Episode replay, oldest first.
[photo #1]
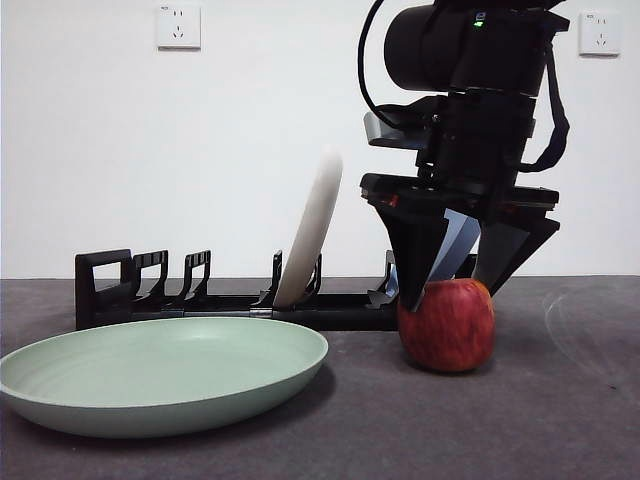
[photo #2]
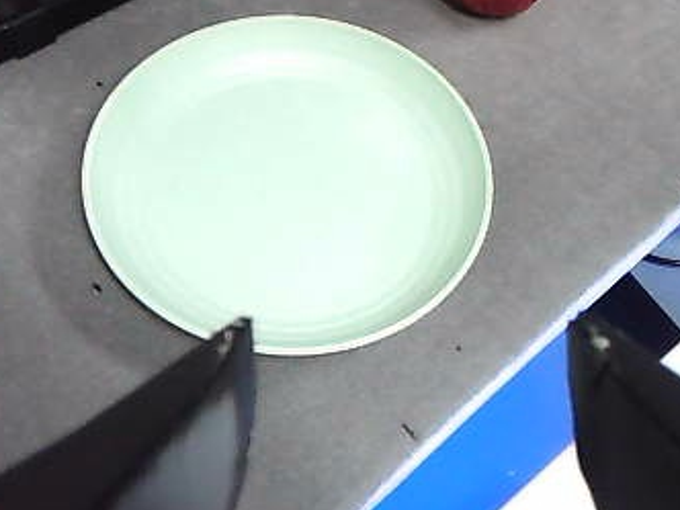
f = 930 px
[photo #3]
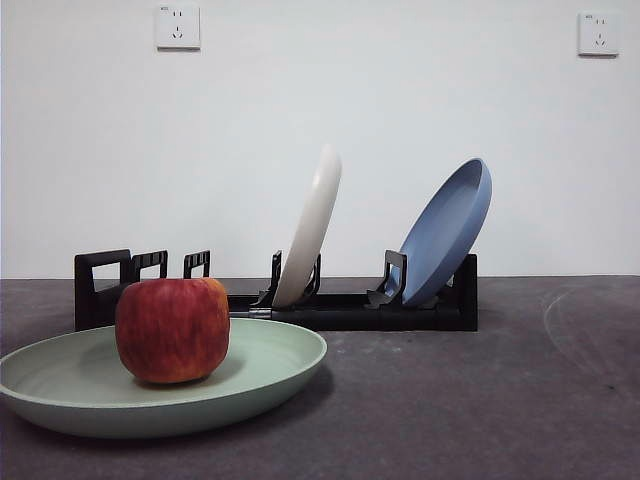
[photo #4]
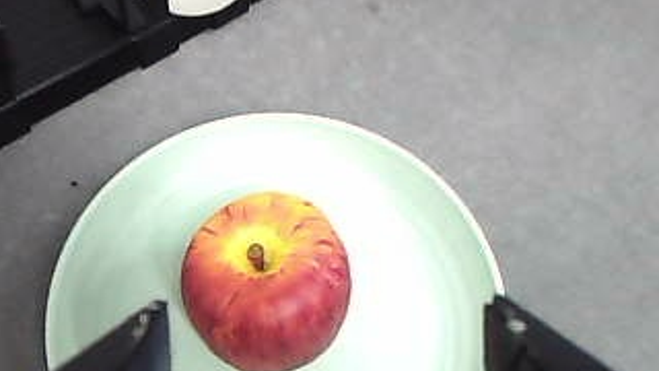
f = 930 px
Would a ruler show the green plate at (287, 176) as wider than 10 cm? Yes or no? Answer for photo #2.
Yes.
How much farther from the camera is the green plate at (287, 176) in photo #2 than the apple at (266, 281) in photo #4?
11.3 cm.
